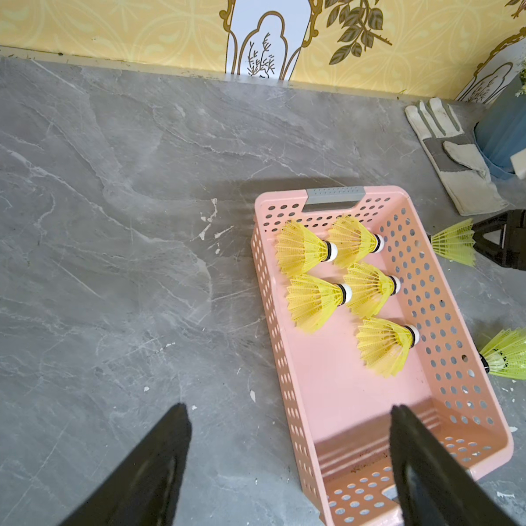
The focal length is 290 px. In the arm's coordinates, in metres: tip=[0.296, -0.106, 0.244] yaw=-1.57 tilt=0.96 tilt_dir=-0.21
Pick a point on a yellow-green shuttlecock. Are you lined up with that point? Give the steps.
Yellow-green shuttlecock: at (517, 357)
Where the gripper would land if lowered vertically: (216, 413)
Offset right in the image: about 0.372 m
Offset up in the image: about 0.060 m
Image right, in the arm's axes = (cos(yaw), sin(yaw)) = (cos(-1.57), sin(-1.57)) = (0.001, -1.000)
Image up, in the arm's axes = (-sin(yaw), cos(yaw)) = (1.000, 0.001)
Move = offset right * image right + offset up * image up = 0.372 * (0.001, -1.000) + 0.060 * (1.000, 0.001) = (0.060, -0.372) m
New position = tip + move = (0.296, -0.106) + (0.060, -0.372) = (0.356, -0.478) m
Length of the move = sqrt(0.060^2 + (-0.372)^2) = 0.377 m
Lined up (within 0.02 m)? 0.377 >= 0.02, so no
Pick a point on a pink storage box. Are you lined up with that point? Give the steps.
Pink storage box: at (339, 400)
Where the gripper would land if lowered vertically: (216, 413)
Offset right in the image: about 0.138 m
Offset up in the image: about 0.012 m
Image right, in the arm's axes = (cos(yaw), sin(yaw)) = (cos(-1.57), sin(-1.57)) = (0.001, -1.000)
Image up, in the arm's axes = (-sin(yaw), cos(yaw)) = (1.000, 0.001)
Move = offset right * image right + offset up * image up = 0.138 * (0.001, -1.000) + 0.012 * (1.000, 0.001) = (0.012, -0.138) m
New position = tip + move = (0.296, -0.106) + (0.012, -0.138) = (0.308, -0.244) m
Length of the move = sqrt(0.012^2 + (-0.138)^2) = 0.139 m
Lined up (within 0.02 m)? 0.139 >= 0.02, so no
